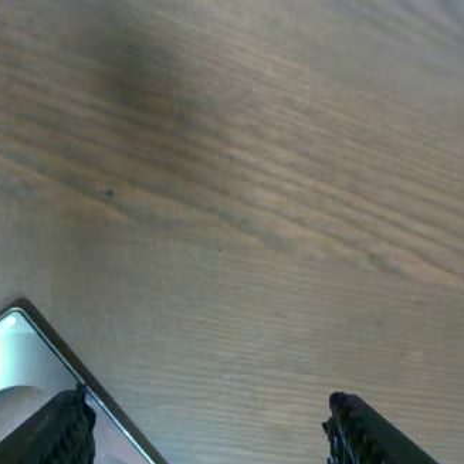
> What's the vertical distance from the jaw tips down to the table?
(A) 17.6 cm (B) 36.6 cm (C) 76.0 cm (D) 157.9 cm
A
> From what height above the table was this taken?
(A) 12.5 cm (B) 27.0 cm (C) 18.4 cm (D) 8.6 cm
B
